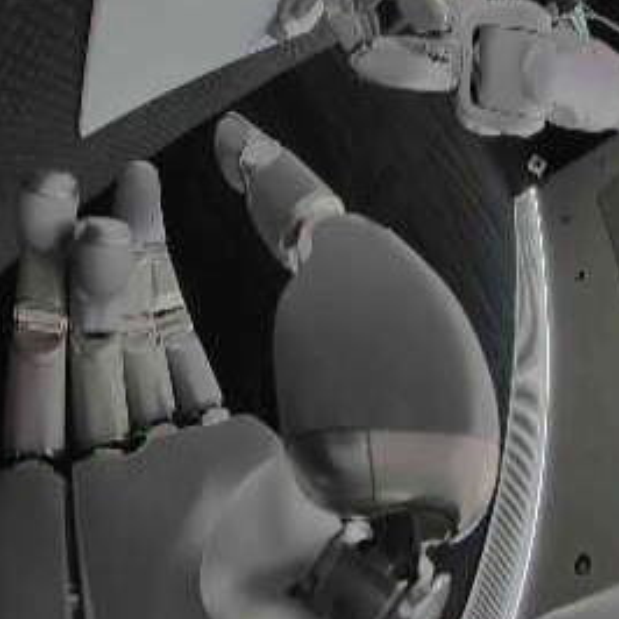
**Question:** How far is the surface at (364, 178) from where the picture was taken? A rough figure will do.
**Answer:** Somewhere near 109 cm.

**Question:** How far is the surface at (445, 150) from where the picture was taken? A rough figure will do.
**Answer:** Somewhere near 144 cm.

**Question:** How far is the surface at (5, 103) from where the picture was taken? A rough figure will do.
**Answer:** Somewhere near 9 cm.

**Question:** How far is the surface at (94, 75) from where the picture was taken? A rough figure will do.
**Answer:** Somewhere near 12 cm.

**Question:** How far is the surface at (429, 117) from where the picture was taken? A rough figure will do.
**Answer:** Somewhere near 142 cm.

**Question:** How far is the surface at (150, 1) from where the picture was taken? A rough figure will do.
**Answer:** Somewhere near 11 cm.

